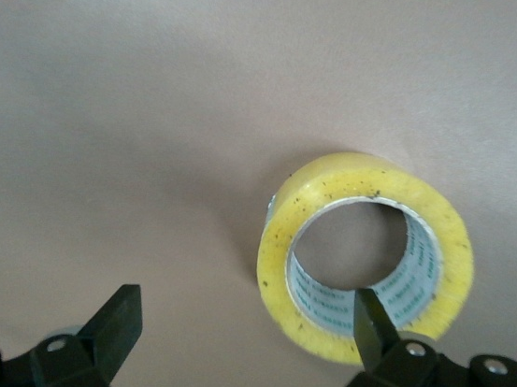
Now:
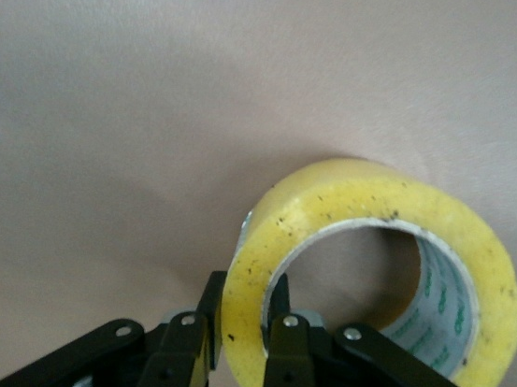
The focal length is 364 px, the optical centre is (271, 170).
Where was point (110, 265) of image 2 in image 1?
[168, 238]
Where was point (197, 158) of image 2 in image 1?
[234, 153]
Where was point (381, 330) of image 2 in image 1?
[379, 282]
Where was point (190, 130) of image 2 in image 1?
[228, 132]
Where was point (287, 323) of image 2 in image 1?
on the gripper
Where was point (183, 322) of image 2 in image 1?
on the gripper
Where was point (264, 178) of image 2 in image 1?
[286, 167]
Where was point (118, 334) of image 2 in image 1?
on the gripper
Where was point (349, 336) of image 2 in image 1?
on the gripper
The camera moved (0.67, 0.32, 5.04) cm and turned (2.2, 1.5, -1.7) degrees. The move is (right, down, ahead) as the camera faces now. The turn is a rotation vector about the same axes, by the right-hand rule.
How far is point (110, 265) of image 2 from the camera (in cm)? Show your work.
Match in image 1: (168, 238)
Lens distortion: small
Without the rotation = (168, 238) rotated by (-2.2, -1.5, 1.7) degrees = (155, 250)
Disparity in x = 155 - 110 = 45 px
Pixels from centre = 155 - 271 = -116 px
Depth = (focal length * move right - pixels from centre * move ahead) / disparity = (364 * 0.67 - (-116) * 5.04) / 45 = (243.88 - (-584.64)) / 45 = 828.52 / 45 = 18.4 cm
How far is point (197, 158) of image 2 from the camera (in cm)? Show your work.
Match in image 1: (234, 153)
Lens distortion: small
Without the rotation = (234, 153) rotated by (-2.2, -1.5, 1.7) degrees = (225, 166)
Disparity in x = 225 - 197 = 28 px
Pixels from centre = 225 - 271 = -46 px
Depth = (focal length * move right - pixels from centre * move ahead) / disparity = (364 * 0.67 - (-46) * 5.04) / 28 = (243.88 - (-231.84)) / 28 = 475.72 / 28 = 17.0 cm
